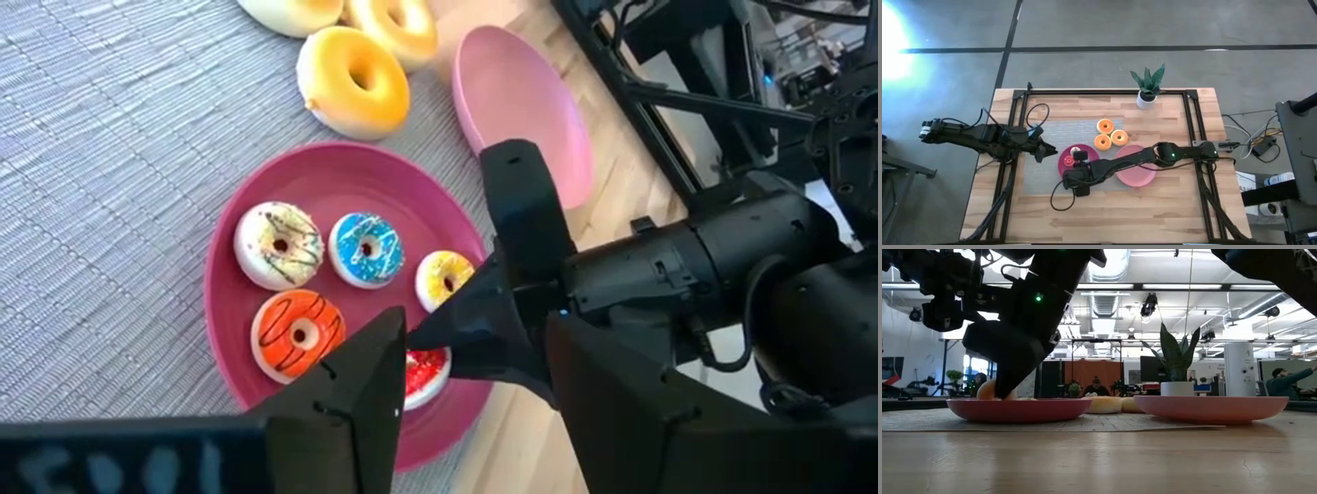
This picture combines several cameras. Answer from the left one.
Input: Check the distance from my fingertips to the blue-iced donut at pixel (366, 251). A rough figure will do.
Output: 0.19 meters
Input: do i go right to grab the white-iced donut at pixel (280, 245)?
Output: no
Input: Does the TCP fall short of the white-iced donut at pixel (280, 245) after 0.2 meters along its heading?
Output: no
